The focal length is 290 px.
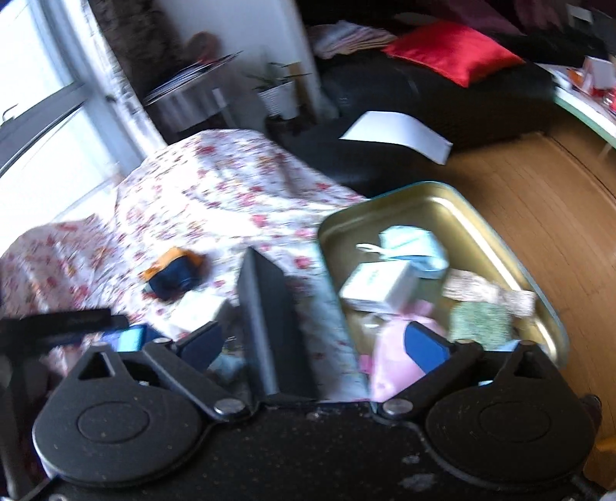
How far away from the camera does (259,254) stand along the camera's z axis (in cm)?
28.8

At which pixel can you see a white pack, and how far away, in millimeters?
(381,285), 253 millimeters

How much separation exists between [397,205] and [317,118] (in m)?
0.844

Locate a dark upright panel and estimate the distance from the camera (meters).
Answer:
[270,328], 0.227 meters

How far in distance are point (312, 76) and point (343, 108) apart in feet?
1.047

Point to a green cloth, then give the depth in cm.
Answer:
[481, 320], 19.2 cm

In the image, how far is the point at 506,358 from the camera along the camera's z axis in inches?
2.95

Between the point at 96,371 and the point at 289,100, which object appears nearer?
the point at 96,371

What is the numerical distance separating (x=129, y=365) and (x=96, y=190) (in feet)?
9.780

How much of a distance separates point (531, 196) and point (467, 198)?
0.798ft

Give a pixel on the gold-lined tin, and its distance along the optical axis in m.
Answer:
(481, 227), 0.294 m

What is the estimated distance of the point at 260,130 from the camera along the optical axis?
41.68 inches

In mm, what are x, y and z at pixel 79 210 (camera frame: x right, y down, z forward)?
(-2311, -428, 2112)

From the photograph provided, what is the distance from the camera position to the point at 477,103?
2.477 feet

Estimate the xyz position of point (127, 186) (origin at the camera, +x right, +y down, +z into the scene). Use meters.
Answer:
(-0.437, -0.159, 0.560)

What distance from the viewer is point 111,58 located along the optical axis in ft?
1.808

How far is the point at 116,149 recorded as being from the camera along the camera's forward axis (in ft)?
3.436

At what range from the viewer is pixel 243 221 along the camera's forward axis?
15.66 inches

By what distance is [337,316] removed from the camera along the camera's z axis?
289 millimetres

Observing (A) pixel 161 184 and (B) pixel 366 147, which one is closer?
(A) pixel 161 184

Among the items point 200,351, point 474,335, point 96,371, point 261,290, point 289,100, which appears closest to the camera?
point 96,371
